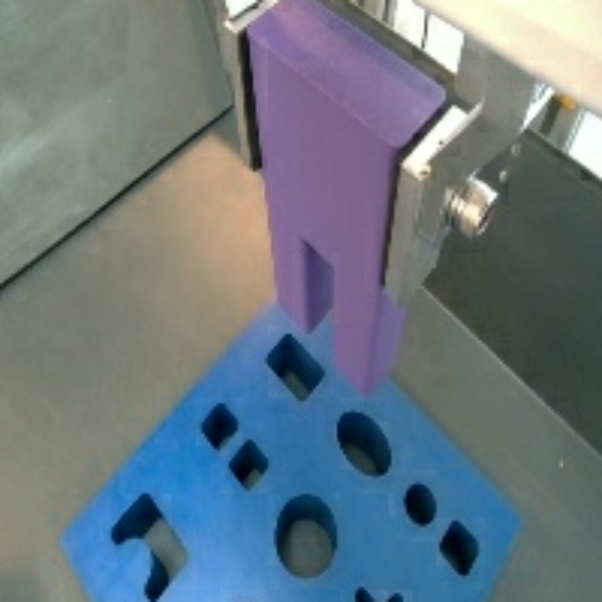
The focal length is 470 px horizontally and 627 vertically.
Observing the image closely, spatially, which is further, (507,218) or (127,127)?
(127,127)

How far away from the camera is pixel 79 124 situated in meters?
0.500

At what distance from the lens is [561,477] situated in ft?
1.278

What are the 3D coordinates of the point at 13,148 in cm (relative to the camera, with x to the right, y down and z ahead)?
(-28.7, -11.4, 47.0)

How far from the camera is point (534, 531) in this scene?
371 mm

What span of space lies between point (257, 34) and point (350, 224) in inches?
1.77

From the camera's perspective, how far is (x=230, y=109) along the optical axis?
23.10 inches

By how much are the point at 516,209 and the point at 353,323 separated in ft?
0.869

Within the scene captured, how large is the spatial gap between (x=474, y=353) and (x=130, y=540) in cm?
31.6

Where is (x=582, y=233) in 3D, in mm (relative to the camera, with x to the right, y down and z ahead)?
(204, -37, 335)

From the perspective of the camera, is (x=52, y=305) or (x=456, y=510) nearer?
(x=456, y=510)

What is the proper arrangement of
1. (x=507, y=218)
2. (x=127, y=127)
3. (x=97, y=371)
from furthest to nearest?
(x=127, y=127) → (x=97, y=371) → (x=507, y=218)

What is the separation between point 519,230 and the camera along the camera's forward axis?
371 mm

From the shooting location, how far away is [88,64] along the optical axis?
1.650 ft

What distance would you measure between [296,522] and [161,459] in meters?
0.111

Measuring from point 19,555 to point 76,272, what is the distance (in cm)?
20.6

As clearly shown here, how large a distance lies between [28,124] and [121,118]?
9.2cm

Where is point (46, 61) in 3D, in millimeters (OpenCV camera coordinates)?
(-261, -185, 482)

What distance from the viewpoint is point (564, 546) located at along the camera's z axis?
36.6cm

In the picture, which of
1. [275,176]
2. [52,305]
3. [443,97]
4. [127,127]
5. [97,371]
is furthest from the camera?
[127,127]

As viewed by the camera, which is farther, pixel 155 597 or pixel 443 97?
pixel 155 597

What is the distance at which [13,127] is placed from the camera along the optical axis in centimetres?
46.9

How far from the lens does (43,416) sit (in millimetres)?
410
